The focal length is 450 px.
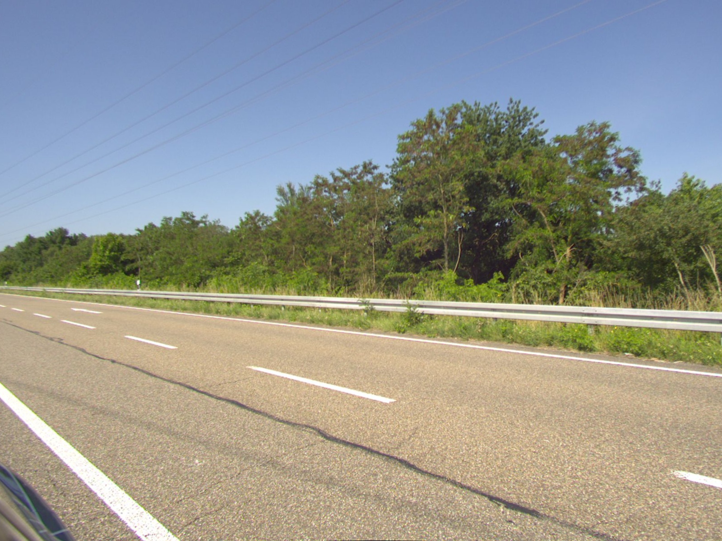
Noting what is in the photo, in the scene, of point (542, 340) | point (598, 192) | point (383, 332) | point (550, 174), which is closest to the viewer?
point (542, 340)

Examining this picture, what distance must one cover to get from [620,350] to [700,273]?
11.2 m

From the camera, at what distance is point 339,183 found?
29.5 m

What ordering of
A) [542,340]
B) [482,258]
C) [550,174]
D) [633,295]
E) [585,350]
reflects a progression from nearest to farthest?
[585,350] → [542,340] → [633,295] → [550,174] → [482,258]

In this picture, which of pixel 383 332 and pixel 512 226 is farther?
pixel 512 226

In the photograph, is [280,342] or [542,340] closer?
[542,340]

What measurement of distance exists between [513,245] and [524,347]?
14575 millimetres

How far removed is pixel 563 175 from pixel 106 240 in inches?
1889

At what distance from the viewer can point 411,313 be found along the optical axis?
35.5ft

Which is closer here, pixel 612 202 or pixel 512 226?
pixel 612 202

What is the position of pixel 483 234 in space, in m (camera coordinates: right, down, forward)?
(6.76, -1.92, 24.51)

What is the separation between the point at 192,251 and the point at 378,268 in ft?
74.5

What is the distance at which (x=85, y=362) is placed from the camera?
8.09 metres

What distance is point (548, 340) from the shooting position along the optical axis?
8344 millimetres

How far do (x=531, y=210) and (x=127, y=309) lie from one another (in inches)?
797

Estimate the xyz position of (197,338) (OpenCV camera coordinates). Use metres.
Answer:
(-3.90, 1.59, 10.96)

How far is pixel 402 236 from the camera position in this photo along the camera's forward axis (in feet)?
84.5

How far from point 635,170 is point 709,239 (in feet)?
23.6

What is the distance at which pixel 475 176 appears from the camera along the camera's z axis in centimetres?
2321

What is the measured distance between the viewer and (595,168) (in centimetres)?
2072

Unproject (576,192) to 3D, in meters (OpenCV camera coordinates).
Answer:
(9.17, -3.23, 18.76)

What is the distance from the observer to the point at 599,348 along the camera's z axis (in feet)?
25.2

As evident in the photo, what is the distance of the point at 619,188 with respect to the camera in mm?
19884
